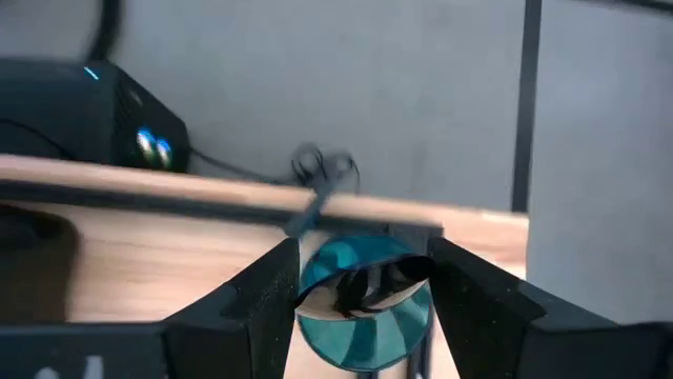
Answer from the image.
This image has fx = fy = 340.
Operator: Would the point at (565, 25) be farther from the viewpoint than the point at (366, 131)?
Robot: yes
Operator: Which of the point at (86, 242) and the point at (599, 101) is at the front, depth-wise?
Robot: point at (86, 242)
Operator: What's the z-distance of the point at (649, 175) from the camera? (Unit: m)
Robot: 1.40
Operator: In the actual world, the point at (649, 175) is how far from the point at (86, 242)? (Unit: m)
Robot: 1.87
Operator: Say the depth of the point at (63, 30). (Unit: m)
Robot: 1.18
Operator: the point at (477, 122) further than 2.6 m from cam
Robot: no
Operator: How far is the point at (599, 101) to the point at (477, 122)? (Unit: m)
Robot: 0.57
